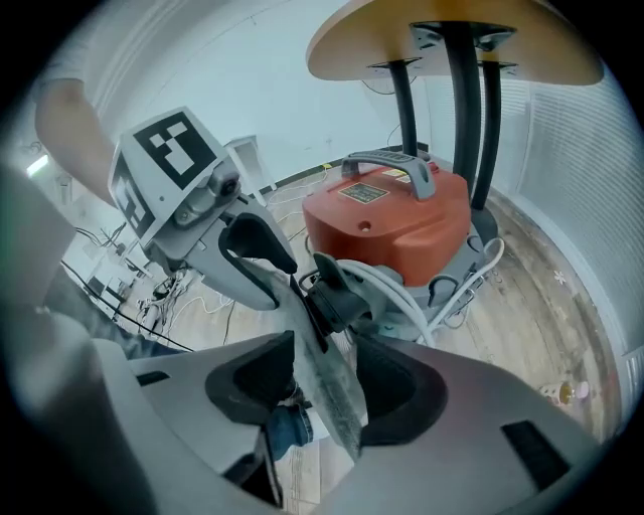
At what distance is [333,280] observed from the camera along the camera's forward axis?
0.152 metres

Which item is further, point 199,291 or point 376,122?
point 376,122

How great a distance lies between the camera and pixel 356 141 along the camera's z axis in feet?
5.043

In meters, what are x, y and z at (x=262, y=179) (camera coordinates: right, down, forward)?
(-0.826, -1.043, 1.772)

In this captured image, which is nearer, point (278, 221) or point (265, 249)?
point (265, 249)

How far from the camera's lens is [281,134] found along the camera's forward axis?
1.441 metres

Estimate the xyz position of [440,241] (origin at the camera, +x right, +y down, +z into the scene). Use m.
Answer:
(0.115, -0.017, 0.130)

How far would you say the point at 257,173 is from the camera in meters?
1.707

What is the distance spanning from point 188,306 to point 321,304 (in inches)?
49.86

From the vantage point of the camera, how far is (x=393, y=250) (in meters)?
0.132

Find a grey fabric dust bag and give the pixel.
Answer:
[324, 366]

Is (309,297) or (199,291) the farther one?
(199,291)

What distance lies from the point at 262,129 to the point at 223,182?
6.659 ft

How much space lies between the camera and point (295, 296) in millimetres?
157

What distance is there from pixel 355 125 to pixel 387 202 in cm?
195.6

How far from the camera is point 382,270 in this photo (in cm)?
14.6

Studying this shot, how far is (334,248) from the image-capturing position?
0.162 metres

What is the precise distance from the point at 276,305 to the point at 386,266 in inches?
4.72
